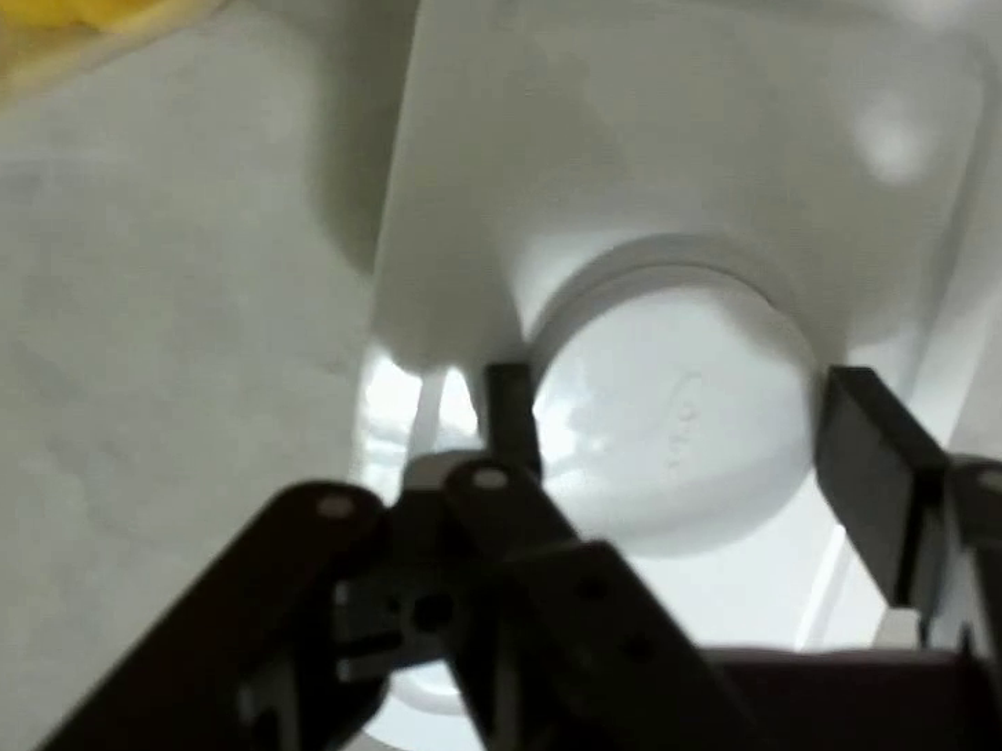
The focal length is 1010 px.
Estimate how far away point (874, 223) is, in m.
0.16
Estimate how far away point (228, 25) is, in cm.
28.0
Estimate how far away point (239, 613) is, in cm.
9.8
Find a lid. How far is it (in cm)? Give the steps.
Pixel: (727, 117)
Edge pixels: (388, 200), (983, 335)
Size in the image = √((983 − 388)² + (335 − 200)²) = 610 px
Actual size ≈ 10.2 cm
Distance from the camera = focal length × actual size ÷ size in the image = 1010 × 10.2 ÷ 610 = 16.9 cm
